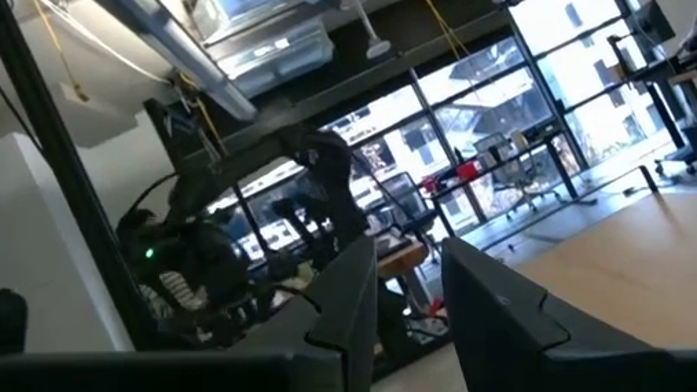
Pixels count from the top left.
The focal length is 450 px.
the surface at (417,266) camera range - 1830 millimeters
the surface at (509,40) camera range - 4713 millimeters
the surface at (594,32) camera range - 4581 millimeters
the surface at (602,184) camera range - 4466 millimeters
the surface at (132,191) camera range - 4665 millimeters
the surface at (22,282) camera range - 3594 millimeters
